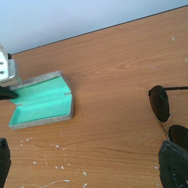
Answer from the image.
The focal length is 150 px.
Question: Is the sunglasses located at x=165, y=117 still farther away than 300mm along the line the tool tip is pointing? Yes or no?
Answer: no

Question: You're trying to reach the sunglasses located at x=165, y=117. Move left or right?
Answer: right

